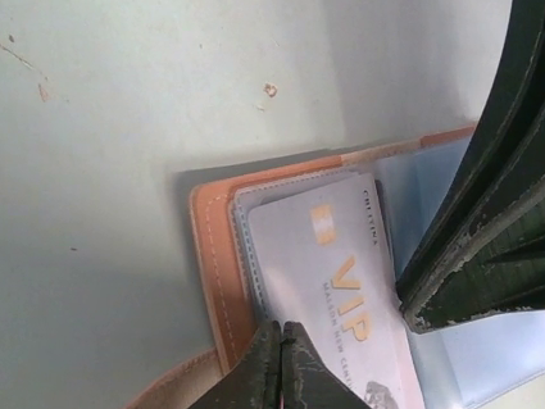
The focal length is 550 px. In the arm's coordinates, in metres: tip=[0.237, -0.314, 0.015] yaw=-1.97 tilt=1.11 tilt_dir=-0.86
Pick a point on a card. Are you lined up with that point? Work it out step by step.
Card: pixel (317, 228)
Spot straight below the gripper: (258, 332)
Error right in the picture ≈ 0.014 m
Error up in the picture ≈ 0.030 m
Picture right, in the arm's axes = (cos(yaw), sin(yaw)) = (cos(-1.97), sin(-1.97)) = (-0.389, -0.921)
Picture up, in the arm's axes = (-sin(yaw), cos(yaw)) = (0.921, -0.389)
Move = error right × picture right + error up × picture up = 0.014 × (-0.389, -0.921) + 0.030 × (0.921, -0.389) = (0.022, -0.025) m
Goal = tip + move = (0.237, -0.314) + (0.022, -0.025) = (0.259, -0.339) m
Length of the move = √(0.022² + (-0.025)²) = 0.033 m
Lined up (within 0.02 m)? 0.033 ≥ 0.02, so no
